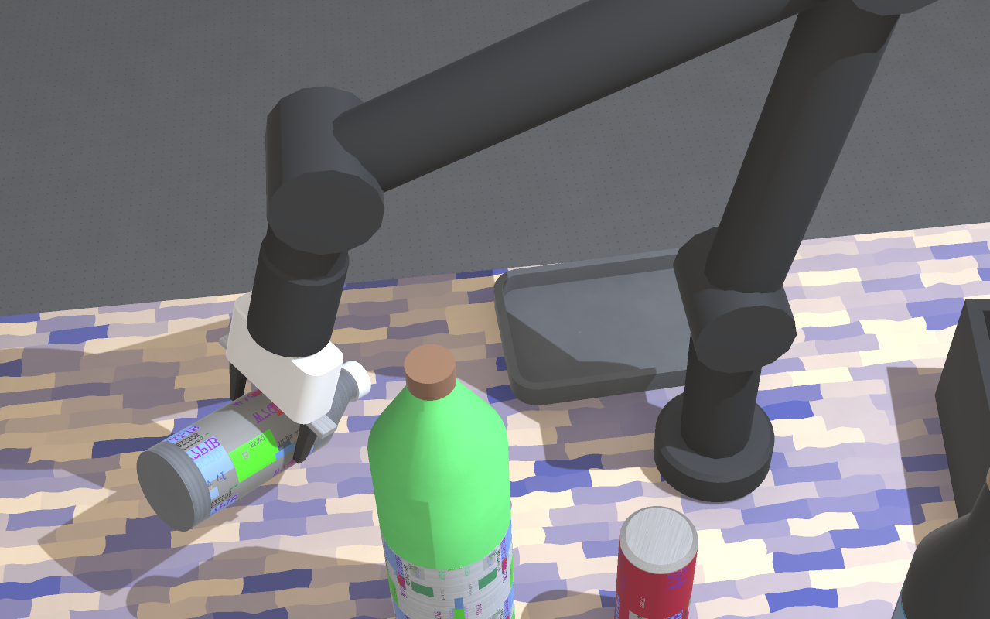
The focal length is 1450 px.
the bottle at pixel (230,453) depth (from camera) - 1.024 meters
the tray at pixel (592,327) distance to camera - 1.266 meters
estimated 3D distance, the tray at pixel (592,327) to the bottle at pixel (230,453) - 0.375 meters
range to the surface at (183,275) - 2.173 meters
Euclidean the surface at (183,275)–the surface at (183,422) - 0.992 meters
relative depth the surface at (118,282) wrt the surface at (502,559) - 1.203 meters
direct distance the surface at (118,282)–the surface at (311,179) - 1.381 meters
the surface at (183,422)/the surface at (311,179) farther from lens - the surface at (183,422)
